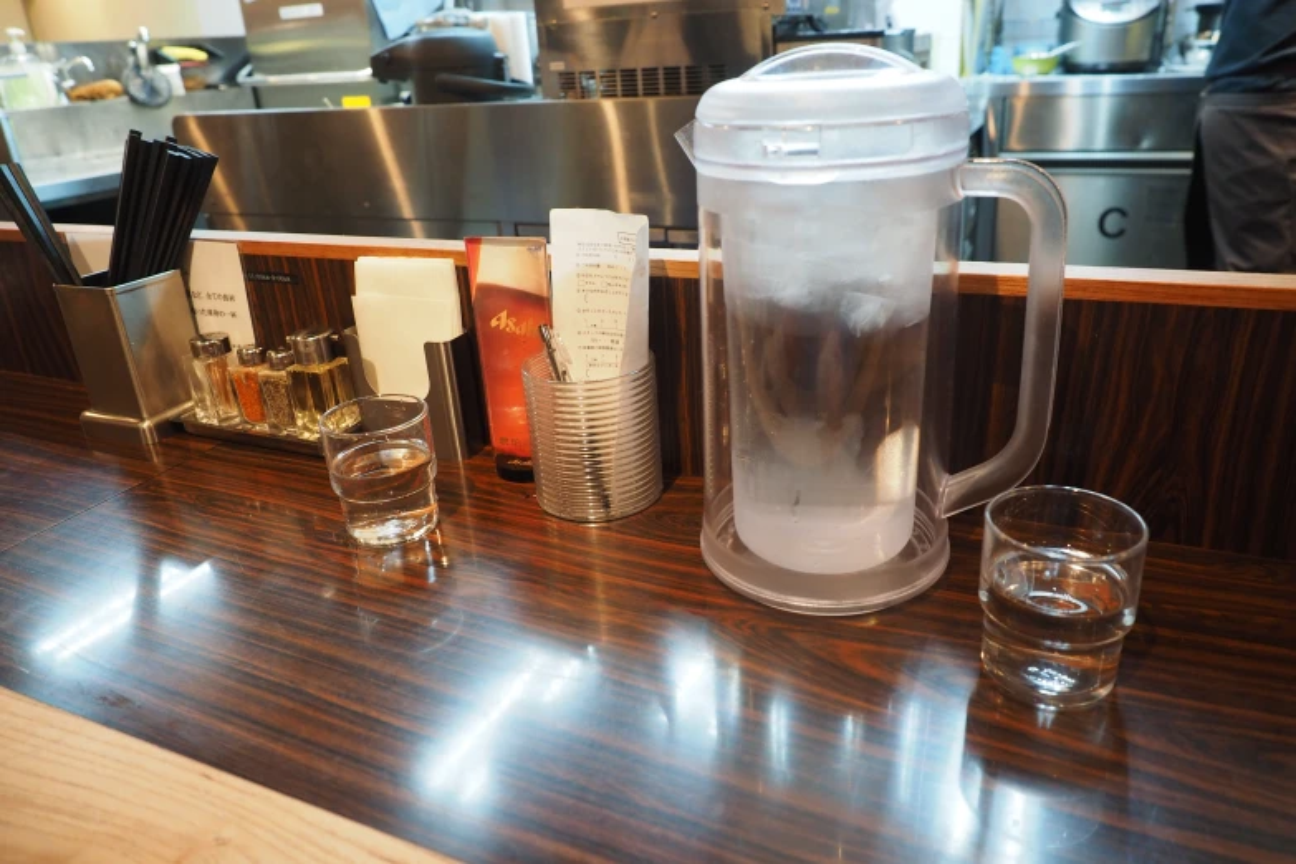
depth of the black chopstick at (156, 206)
Answer: approx. 86.6 cm
Judging from the image, how far is the paper menu card at (601, 290) from the spot at (1185, 427)?
Answer: approx. 33.5 cm
Which is more close to camera, the pitcher lid or the paper menu card at (601, 290)?
Answer: the pitcher lid
Work out how far the plastic pitcher with ice at (849, 323) is from the black chopstick at (156, 206).
Answer: approx. 51.0 cm
Assess if the stainless straw holder at (129, 353) is at a larger distance from the camera than the plastic pitcher with ice at (849, 323). Answer yes or no.
Answer: yes
